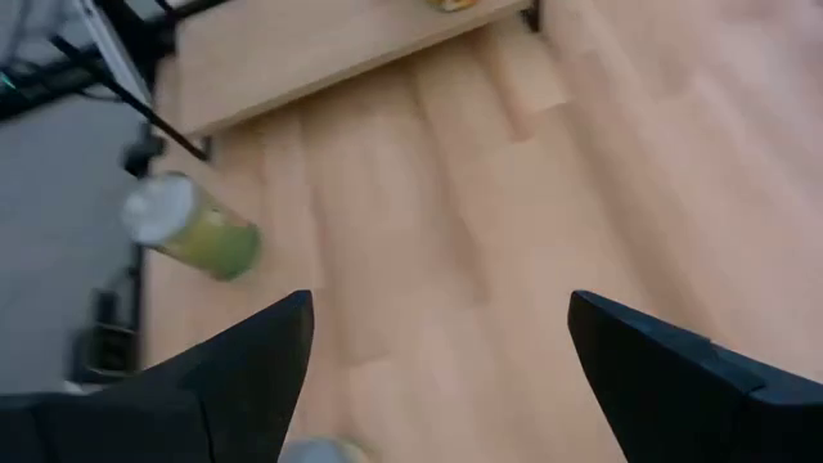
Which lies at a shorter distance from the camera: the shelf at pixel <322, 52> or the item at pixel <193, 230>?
item at pixel <193, 230>

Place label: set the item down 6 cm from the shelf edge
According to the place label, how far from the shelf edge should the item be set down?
6 cm

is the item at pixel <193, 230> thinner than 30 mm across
No

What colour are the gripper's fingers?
Black or very dark grey

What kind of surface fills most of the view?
A light wood-look surface

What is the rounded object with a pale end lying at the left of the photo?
It looks like a can or a canister.

